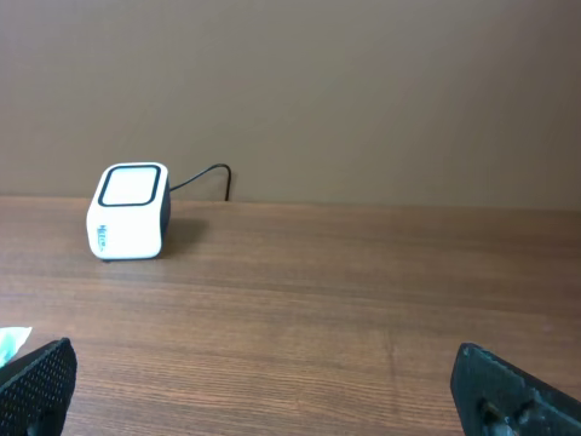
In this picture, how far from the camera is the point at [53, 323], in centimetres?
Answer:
36.9 cm
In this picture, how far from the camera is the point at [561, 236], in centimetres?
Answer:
54.5 cm
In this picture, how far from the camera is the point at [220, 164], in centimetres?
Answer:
61.5 cm
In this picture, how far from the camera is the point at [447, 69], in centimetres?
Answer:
53.7 cm
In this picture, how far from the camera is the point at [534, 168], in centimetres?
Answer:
59.3 cm
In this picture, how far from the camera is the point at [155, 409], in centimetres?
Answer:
28.8 cm
